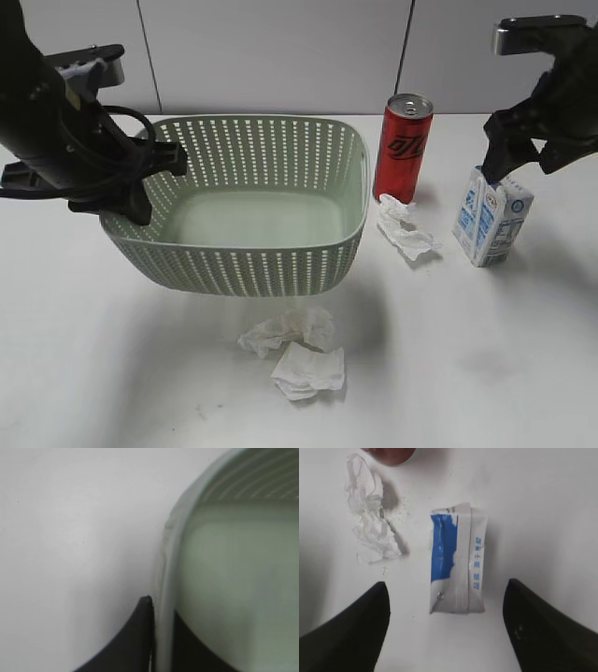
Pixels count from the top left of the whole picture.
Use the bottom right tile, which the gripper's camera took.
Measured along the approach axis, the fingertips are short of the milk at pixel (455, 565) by three centimetres.
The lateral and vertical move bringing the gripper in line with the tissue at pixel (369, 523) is seven centimetres to the left and one centimetre up.
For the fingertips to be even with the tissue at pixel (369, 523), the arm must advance twelve centimetres.
